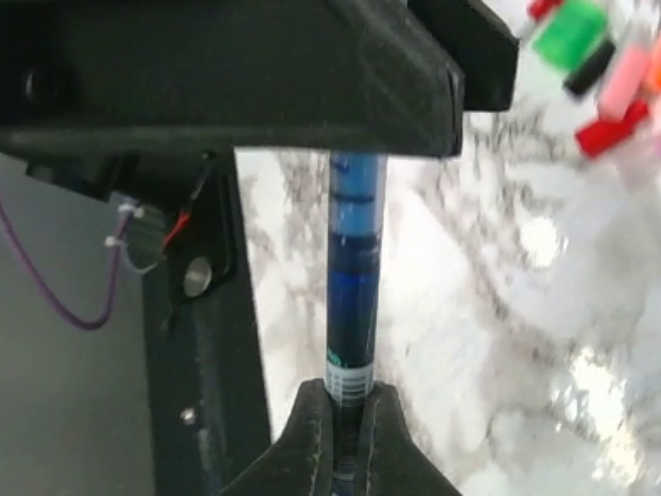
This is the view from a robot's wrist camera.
Operator: From the camera, how far is the blue pen at (355, 268)? Answer in a sentence.
Robot: The blue pen at (355, 268) sits about 118 millimeters away.
Operator: Of the spot at pixel (495, 251) and the spot at pixel (320, 148), which sits deeper in the scene? Answer in a sentence.
Robot: The spot at pixel (495, 251) is the more distant one.
Operator: Can you tell how far the spot at pixel (357, 286) is from the camera? Answer in a sentence.
Robot: The depth is 119 millimeters.
